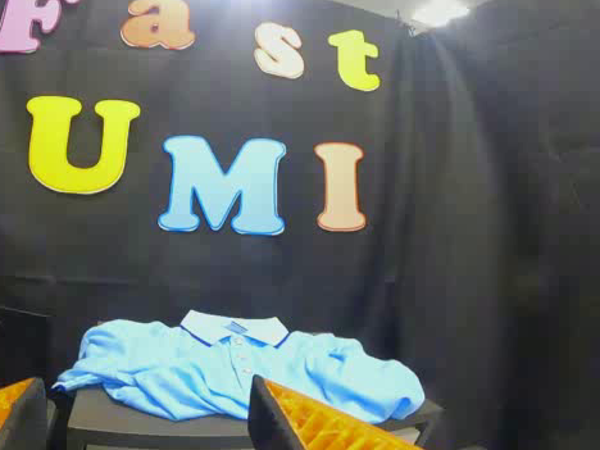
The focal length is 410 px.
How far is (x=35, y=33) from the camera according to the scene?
2.960 ft

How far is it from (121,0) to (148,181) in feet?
2.252

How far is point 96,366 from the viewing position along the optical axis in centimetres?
35.9

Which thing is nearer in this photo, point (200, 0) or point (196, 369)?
point (196, 369)

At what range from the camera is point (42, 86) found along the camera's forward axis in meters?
0.938

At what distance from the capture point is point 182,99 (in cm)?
112.3

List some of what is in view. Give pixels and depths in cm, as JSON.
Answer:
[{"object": "light blue polo shirt", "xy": [232, 371], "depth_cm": 41.8}]

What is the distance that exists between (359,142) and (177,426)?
1164mm

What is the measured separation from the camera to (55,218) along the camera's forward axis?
0.978 m

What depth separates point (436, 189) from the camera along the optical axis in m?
1.226

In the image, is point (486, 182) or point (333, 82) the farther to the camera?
point (333, 82)

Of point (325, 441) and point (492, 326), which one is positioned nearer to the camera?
point (325, 441)

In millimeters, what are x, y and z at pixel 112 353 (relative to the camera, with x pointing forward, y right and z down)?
(415, -203, 172)

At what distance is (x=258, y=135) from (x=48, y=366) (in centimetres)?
92.9

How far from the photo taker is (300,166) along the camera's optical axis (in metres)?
1.251

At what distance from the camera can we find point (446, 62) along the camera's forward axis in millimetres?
1201

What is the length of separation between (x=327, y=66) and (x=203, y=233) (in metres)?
0.757

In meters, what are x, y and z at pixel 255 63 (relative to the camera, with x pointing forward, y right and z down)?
(1.207, -0.110, -0.577)
